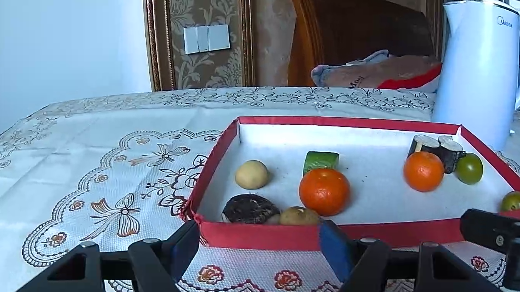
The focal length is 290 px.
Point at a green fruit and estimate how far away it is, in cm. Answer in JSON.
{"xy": [320, 161], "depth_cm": 26.5}
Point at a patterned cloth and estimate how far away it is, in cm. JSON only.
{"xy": [90, 170], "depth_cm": 31.8}
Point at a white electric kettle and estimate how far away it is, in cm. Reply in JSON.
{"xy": [482, 70], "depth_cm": 31.7}
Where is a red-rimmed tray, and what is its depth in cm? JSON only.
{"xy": [259, 236], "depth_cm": 19.4}
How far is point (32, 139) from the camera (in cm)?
41.9
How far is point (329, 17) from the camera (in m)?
1.212
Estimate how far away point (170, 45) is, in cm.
85.0
